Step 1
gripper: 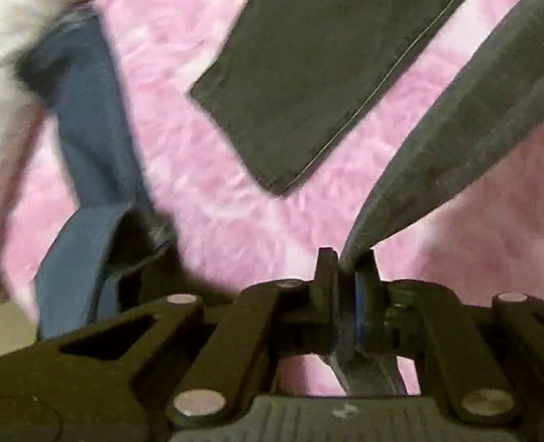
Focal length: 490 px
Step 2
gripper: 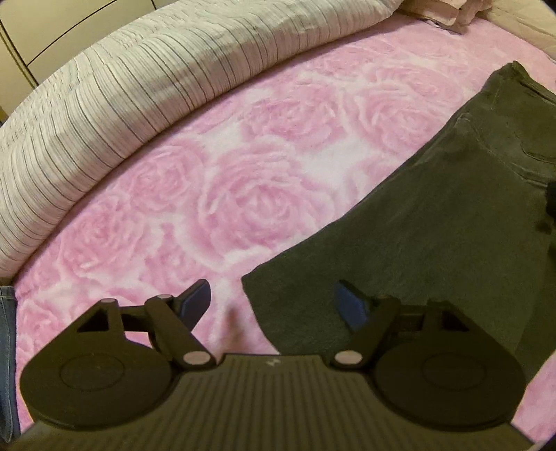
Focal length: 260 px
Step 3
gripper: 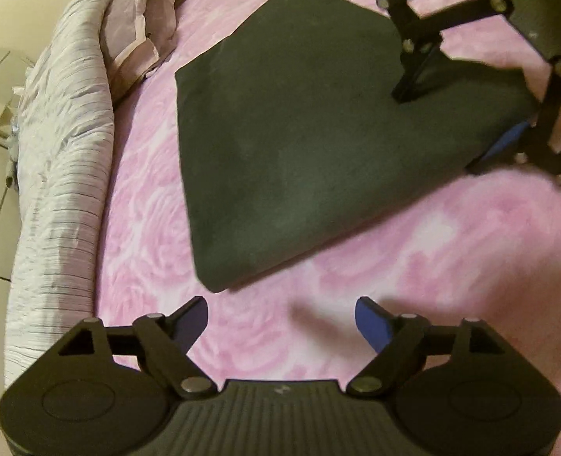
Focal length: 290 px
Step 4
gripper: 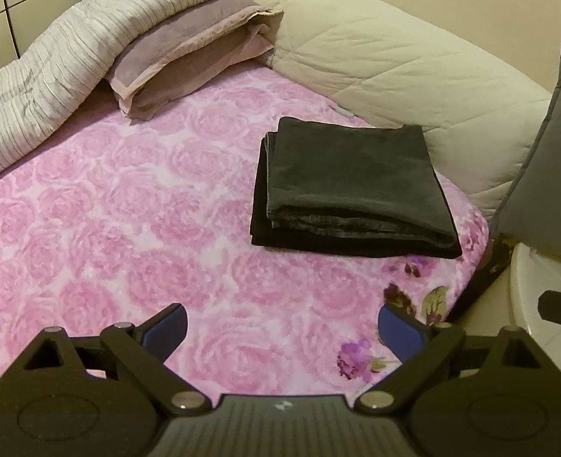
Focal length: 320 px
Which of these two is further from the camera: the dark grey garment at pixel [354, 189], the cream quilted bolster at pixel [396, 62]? The more distant is the cream quilted bolster.
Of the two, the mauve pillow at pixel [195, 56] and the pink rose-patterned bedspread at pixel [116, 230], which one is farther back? Farther: the mauve pillow
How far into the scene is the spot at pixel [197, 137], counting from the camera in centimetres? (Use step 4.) 63.4 cm.
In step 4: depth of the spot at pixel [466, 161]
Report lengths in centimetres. 55.2 cm from the camera.
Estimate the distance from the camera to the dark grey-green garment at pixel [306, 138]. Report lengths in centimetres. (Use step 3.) About 20.6 cm from the camera.
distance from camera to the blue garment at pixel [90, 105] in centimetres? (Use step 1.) Roughly 56.5 cm.
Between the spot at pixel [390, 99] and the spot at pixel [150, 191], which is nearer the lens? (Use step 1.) The spot at pixel [390, 99] is the nearer one.
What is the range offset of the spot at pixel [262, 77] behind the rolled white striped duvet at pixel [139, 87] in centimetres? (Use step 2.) Estimated 8.1 cm.
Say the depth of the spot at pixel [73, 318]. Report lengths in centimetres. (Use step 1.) 45.9 cm.
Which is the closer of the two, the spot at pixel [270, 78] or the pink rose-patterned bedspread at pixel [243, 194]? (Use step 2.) It's the pink rose-patterned bedspread at pixel [243, 194].
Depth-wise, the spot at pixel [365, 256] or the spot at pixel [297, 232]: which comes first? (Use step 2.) I'd say the spot at pixel [365, 256].
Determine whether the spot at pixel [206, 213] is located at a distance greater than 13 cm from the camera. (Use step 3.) yes
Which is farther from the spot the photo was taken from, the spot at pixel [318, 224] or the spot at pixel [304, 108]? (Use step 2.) The spot at pixel [304, 108], it's more distant.
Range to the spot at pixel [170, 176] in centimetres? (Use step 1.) The depth is 52.2 cm.
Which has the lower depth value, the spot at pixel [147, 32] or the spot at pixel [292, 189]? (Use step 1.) That's the spot at pixel [292, 189].
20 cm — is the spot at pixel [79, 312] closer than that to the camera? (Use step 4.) no
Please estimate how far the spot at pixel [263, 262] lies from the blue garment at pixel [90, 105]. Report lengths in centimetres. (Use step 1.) approx 29.5 cm
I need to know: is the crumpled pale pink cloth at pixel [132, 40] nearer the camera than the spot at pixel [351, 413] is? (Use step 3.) no
